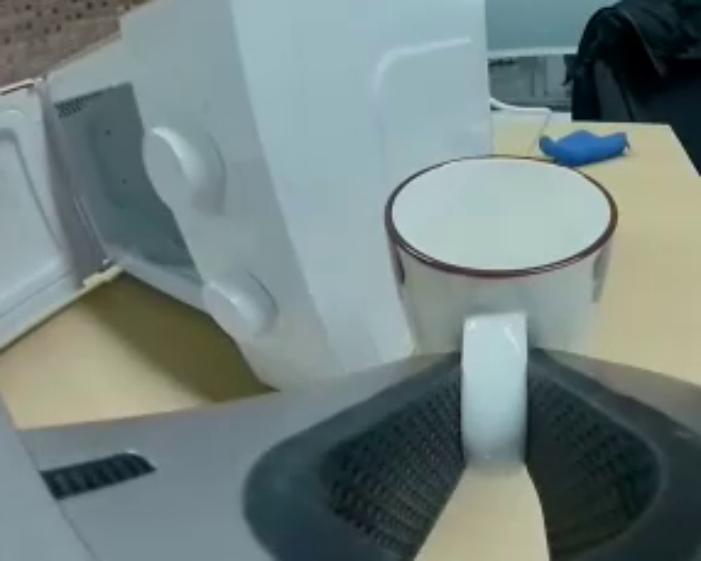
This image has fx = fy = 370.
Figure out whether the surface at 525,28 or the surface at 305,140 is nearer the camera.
the surface at 305,140

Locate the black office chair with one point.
697,101

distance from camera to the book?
I don't see a book.

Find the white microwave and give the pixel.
300,158

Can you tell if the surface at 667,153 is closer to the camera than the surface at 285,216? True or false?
false

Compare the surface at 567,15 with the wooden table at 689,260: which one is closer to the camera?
the wooden table at 689,260

